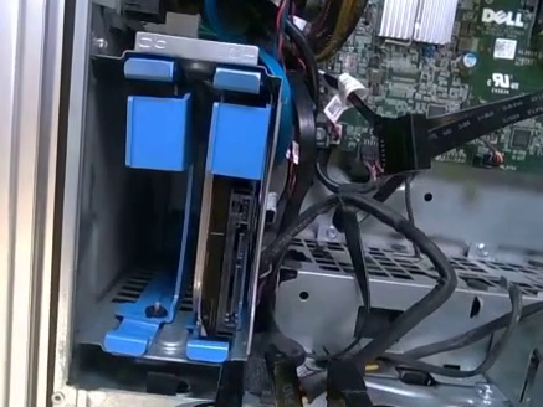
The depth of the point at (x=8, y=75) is 32.0 cm.
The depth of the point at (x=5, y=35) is 31.7 cm.
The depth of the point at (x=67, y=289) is 17.3 cm.
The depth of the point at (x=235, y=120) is 17.9 cm.
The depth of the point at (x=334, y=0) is 24.0 cm.
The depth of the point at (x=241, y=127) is 17.9 cm.
